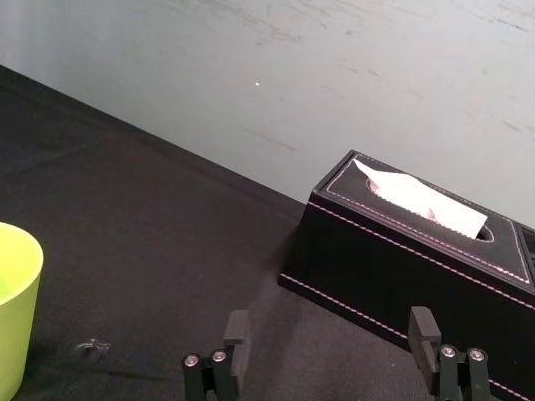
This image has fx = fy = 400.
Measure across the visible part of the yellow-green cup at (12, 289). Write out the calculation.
Physical size: about 8.9 cm
Edges: (12, 225), (12, 398)
Size in the image = 398 - 225 = 173 px
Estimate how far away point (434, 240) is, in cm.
29.0
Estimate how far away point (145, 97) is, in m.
0.808
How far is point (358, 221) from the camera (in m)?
0.292
